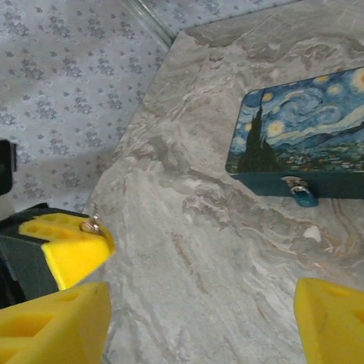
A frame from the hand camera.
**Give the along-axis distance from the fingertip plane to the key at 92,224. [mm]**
84 mm.

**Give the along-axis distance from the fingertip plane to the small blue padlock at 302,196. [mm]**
244 mm.

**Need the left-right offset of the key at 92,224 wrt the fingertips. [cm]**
Left 6.8 cm.

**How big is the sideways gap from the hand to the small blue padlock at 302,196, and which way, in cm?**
Right 12.3 cm.

